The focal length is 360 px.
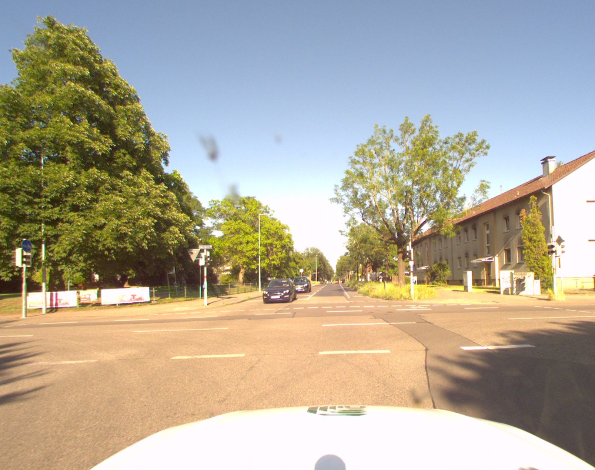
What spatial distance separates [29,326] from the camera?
14401 mm

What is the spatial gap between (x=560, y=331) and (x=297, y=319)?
7763 mm

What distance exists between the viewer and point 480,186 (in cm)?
2489

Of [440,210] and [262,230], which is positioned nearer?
[440,210]

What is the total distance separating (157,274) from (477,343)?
65.9 feet

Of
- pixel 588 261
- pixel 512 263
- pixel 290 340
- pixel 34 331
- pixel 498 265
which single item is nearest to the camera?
pixel 290 340

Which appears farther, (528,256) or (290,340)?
(528,256)

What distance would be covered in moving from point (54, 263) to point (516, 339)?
2256 centimetres

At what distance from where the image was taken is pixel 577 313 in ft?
36.9

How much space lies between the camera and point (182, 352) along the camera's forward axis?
7555mm

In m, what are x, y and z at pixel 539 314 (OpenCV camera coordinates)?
(8.25, 2.65, 11.24)

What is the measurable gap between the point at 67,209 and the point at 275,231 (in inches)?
958

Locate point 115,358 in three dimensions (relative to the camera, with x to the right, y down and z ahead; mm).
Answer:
(-3621, 2476, 7433)

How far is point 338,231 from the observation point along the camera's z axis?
150ft

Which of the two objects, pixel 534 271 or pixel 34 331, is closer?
pixel 34 331

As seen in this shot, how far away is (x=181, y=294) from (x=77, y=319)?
28.1ft

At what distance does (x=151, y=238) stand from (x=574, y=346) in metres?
18.6

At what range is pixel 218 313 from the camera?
1627 centimetres

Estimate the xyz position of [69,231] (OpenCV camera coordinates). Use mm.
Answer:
(-12566, -121, 21573)

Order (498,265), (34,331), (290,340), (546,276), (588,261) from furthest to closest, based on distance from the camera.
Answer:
(498,265) → (588,261) → (546,276) → (34,331) → (290,340)

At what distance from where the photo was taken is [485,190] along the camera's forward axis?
24.6 metres

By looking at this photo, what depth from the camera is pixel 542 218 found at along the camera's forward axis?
25.0 metres

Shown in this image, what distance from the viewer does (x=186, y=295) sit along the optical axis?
25.4 meters
